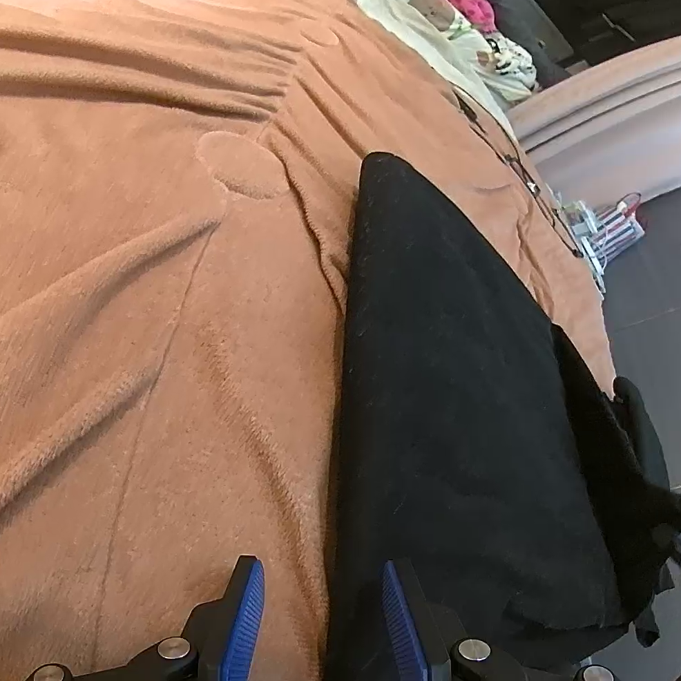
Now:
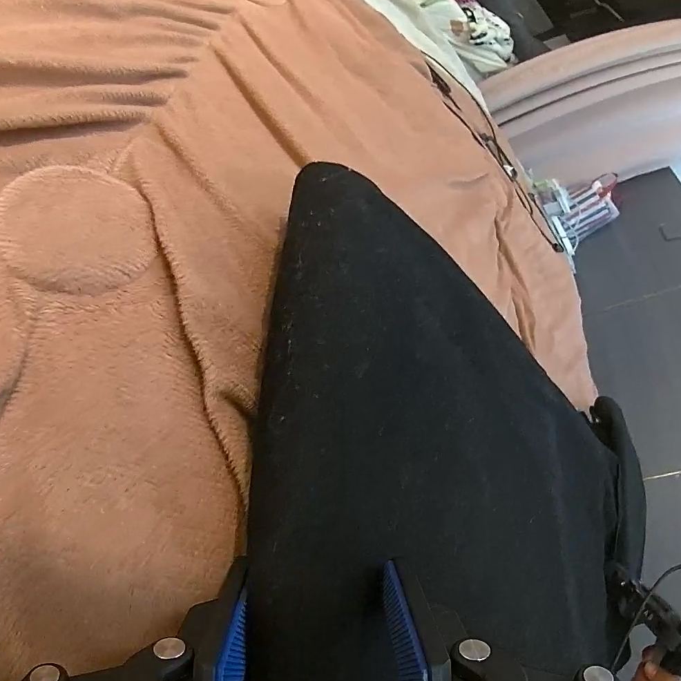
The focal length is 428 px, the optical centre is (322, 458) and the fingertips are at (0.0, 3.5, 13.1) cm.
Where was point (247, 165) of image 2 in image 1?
[332, 153]
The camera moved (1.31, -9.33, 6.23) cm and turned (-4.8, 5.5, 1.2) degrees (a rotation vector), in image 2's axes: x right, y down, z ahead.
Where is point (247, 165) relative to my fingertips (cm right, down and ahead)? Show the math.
Match in image 1: (332, 153)
Lens distortion: too large to triangulate
Depth: about 14.5 cm
Right of the camera: about -3.1 cm
Down from the camera: about -12.2 cm
Offset = (right, down, depth) - fingertips = (-3.1, -12.2, 14.5) - (0.0, 3.5, 13.1) = (-3.1, -15.7, 1.4) cm
Is that point where the fingertips would close? no
